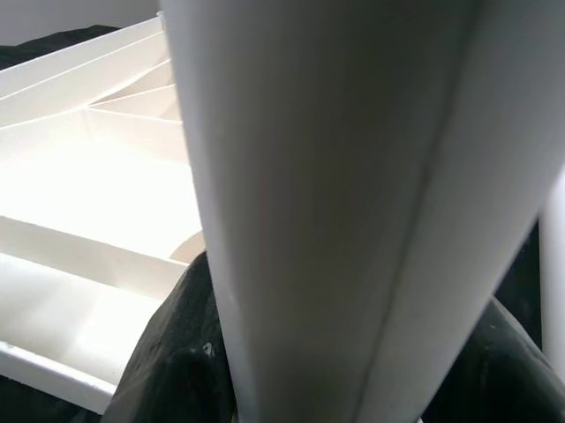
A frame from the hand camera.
depth of the point at 228,393 -> Maybe 0.062 m.
depth of the point at 379,107 -> Maybe 0.044 m.
depth of the point at 353,221 -> Maybe 0.052 m.
depth of the point at 383,272 -> Maybe 0.056 m.
depth of the point at 435,41 -> Maybe 0.041 m.
depth of the point at 523,18 -> Maybe 0.040 m.
Guess how far the point at 445,377 is from the lens. -> Its depth is about 0.061 m.
Find the distance between the point at 228,393 and the point at 523,18. -> About 0.068 m apart.
